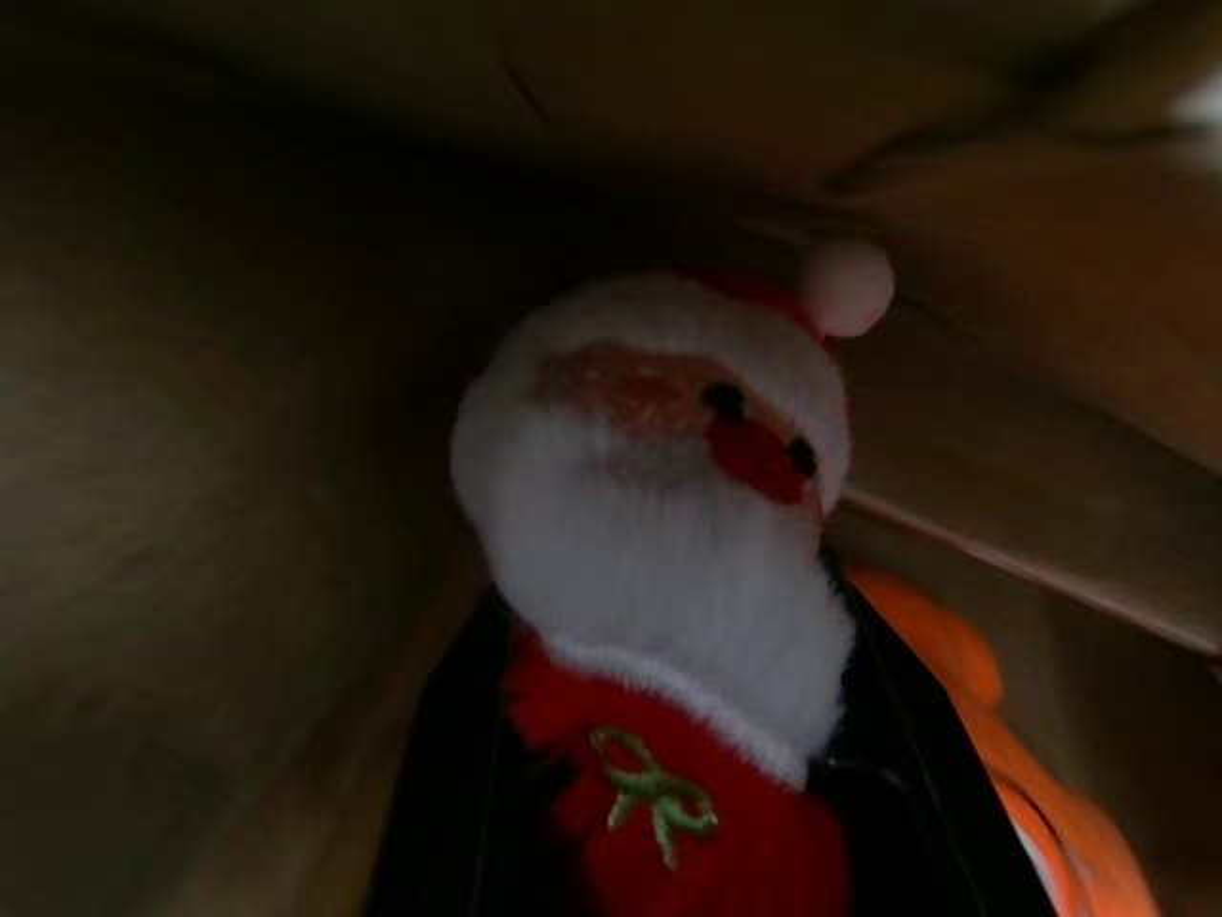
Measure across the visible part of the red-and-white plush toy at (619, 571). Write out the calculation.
Physical size ≈ 3.1 cm
Opposite edges: (492, 562), (831, 587)
Apparent size = √((831 - 492)² + (587 - 562)²) = 340 px
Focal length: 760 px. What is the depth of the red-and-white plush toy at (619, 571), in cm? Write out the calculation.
Distance from the camera = focal length · physical size / apparent size = 760 · 3.1 / 340 = 6.9 cm
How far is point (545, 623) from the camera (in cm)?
6.6
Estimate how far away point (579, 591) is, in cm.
6.4
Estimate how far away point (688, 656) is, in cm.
6.3
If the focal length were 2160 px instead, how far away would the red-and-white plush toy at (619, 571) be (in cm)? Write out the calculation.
Distance from the camera = focal length · physical size / apparent size = 2160 · 3.1 / 340 = 19.7 cm
